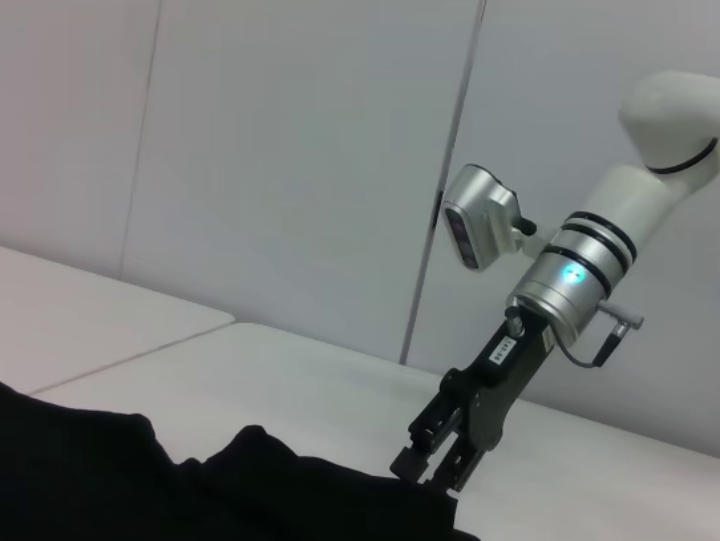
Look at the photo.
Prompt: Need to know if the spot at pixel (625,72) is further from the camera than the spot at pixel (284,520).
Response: yes

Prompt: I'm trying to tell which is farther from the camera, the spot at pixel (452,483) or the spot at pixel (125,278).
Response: the spot at pixel (125,278)

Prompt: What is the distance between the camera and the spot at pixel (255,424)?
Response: approx. 63.1 centimeters

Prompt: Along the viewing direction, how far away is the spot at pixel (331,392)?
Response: approx. 73.6 centimeters

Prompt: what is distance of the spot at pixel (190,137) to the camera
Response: approx. 92.2 centimeters

